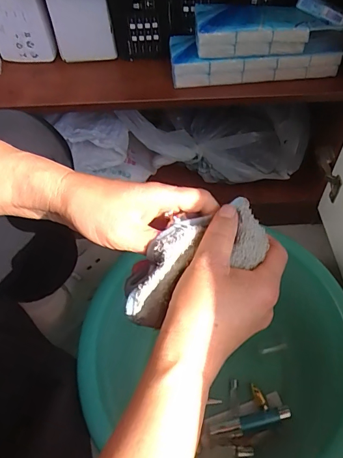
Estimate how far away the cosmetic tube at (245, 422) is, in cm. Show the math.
Endpoints: (209, 435), (290, 411)
Actual size ~ 12.5 cm
Size in pixels = sqrt((290 - 209)**2 + (435 - 411)**2) = 84 px
Focal length ~ 380 px
Distance from the camera = focal length * actual size / size in pixels = 380 * 12.5 / 84 = 56.5 cm
